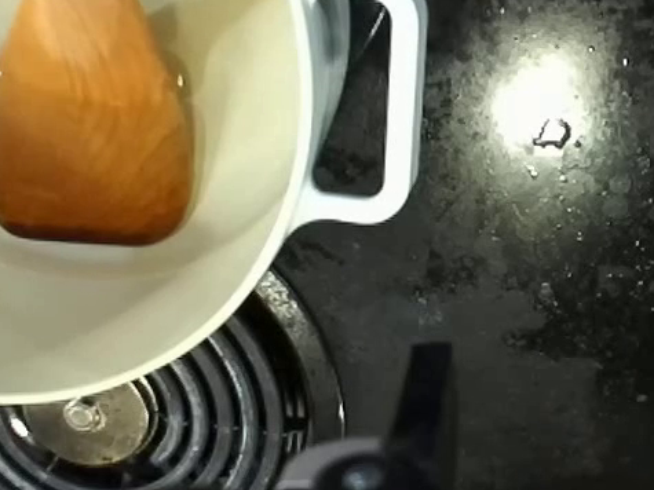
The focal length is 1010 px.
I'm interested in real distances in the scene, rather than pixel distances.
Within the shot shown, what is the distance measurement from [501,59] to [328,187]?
0.096 meters

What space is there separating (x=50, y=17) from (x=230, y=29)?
0.064 meters

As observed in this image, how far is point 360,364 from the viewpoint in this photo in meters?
0.493

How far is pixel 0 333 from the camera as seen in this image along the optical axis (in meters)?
0.428

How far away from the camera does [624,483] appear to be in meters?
0.481

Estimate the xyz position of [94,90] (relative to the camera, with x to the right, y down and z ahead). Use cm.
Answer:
(-8.4, -5.7, 40.7)

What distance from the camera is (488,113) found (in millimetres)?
428

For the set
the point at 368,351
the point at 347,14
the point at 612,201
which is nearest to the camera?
the point at 347,14

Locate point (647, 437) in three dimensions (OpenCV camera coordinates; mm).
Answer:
(153, 93, 467)

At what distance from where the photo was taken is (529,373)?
47.1 cm

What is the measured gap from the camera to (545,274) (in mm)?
450

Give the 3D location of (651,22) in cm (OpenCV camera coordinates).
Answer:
(13.0, -9.1, 39.5)

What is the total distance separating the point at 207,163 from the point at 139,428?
6.18 inches

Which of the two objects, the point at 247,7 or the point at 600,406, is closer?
the point at 247,7

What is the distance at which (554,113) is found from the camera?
421 millimetres

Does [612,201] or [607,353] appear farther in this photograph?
[607,353]

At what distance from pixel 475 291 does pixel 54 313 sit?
6.93 inches

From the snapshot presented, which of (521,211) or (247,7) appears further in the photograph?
(521,211)

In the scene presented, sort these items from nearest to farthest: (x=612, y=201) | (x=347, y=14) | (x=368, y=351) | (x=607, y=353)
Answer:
(x=347, y=14) < (x=612, y=201) < (x=607, y=353) < (x=368, y=351)

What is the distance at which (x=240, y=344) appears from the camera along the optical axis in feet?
1.603

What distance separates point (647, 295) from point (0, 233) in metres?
0.280

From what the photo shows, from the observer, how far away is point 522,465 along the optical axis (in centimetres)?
49.3

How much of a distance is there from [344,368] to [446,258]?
0.259ft
